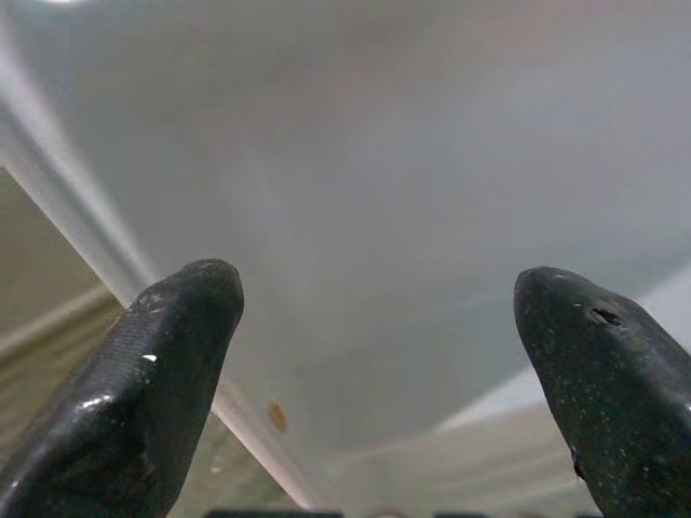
(1) Which one's further back, pixel <170, 417> or pixel <207, 263>?
Solution: pixel <207, 263>
(2) Which one's further back, pixel <653, 346> or pixel <209, 263>?
Solution: pixel <209, 263>
(3) Check whether the distance from the camera to pixel <177, 280> is below 30 millimeters. True or false?
Solution: false
